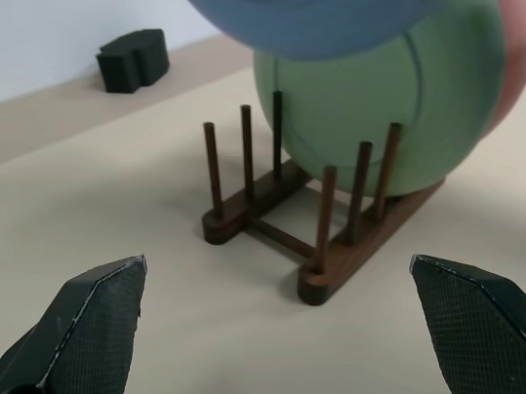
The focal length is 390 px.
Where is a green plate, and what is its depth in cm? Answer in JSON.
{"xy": [432, 80], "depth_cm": 22.5}
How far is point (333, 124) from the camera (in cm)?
28.6
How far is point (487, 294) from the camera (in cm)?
7.1
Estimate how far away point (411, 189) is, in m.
0.285
